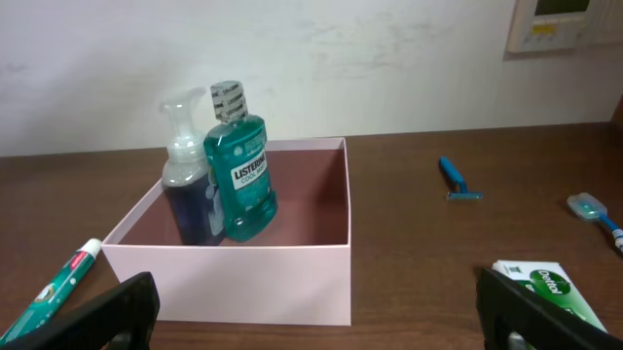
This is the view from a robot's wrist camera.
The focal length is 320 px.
Operator: In the camera's frame, with x right, y up, z backward, what is the (x, y, z) position of the white label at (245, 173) in millimetres?
Robot: (-66, 0, -334)
Operator: What is the position of the bottle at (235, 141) relative to the gripper's fingertip point, as x, y, z in millimetres with camera axes x right, y up, z backward?
Robot: (-73, 67, -218)
